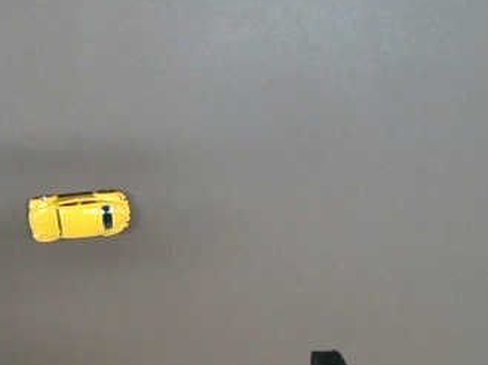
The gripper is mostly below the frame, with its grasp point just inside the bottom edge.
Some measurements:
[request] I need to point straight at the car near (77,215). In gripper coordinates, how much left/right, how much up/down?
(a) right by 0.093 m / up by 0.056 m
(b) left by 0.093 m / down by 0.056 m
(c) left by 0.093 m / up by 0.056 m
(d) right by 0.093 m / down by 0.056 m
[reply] b
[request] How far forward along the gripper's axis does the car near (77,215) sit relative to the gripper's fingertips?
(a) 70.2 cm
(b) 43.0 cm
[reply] b
